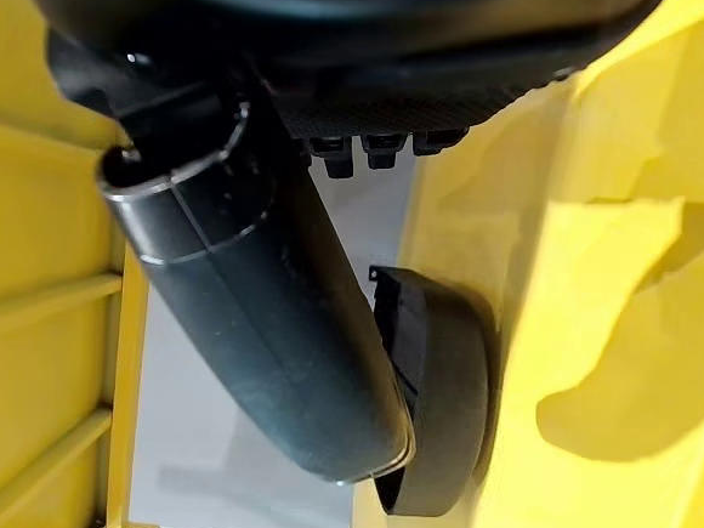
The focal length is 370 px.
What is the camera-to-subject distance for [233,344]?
6.0 centimetres

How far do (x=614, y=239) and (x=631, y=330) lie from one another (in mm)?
30

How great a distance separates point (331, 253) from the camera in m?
0.063

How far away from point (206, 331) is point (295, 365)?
1.6 centimetres

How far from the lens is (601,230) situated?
0.128 meters

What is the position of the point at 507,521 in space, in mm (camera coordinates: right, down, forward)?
(67, 110, 157)

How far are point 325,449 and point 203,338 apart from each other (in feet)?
0.113

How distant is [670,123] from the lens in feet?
0.354

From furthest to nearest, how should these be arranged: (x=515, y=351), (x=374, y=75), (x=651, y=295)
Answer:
(x=515, y=351) > (x=651, y=295) > (x=374, y=75)

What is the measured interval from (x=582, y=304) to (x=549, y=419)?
0.151 feet

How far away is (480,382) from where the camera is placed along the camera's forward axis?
178mm

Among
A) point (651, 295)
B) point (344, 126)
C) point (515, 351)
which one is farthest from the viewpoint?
point (515, 351)

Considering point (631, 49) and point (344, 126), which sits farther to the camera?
point (631, 49)

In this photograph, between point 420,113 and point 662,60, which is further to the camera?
point 662,60

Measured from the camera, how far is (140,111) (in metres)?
0.051

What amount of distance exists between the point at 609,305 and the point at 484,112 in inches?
3.50

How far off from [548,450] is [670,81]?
0.129m

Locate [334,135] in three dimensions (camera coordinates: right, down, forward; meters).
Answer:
(-0.004, -0.027, 0.077)

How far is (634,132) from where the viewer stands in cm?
12.0

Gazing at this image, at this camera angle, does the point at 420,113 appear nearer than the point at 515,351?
Yes

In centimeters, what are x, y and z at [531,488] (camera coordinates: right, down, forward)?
(7.1, 8.9, 14.5)

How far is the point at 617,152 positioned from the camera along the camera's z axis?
0.413 ft

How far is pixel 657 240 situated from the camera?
0.351ft
